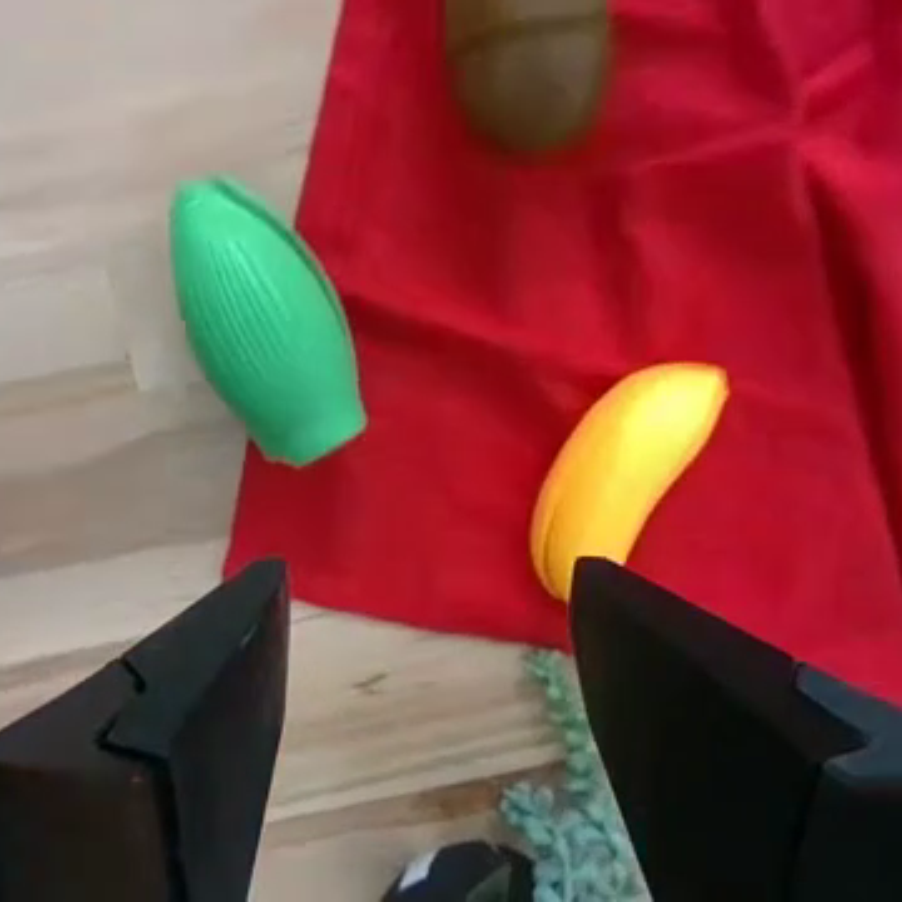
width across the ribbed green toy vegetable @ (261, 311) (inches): 1.8
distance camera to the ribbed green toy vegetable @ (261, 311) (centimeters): 23.5
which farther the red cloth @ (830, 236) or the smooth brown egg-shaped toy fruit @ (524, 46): red cloth
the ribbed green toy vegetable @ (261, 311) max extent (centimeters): 8.8
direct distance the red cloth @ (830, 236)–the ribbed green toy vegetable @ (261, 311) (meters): 0.193
